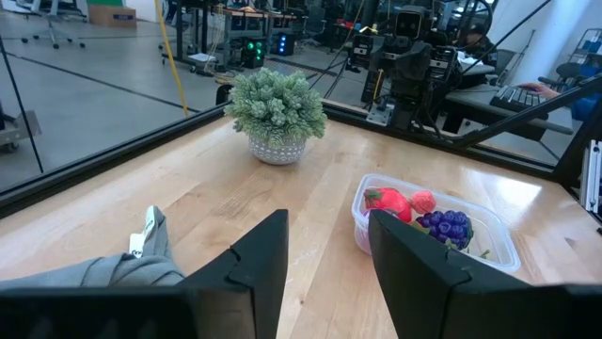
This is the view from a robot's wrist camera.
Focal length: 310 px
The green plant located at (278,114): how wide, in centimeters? Around 13 centimeters
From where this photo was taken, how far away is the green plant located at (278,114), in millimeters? Around 419 millimeters
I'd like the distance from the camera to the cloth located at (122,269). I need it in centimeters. Around 24 centimeters
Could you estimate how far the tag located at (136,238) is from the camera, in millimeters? Around 298 millimeters
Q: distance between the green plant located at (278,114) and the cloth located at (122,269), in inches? Around 10 inches
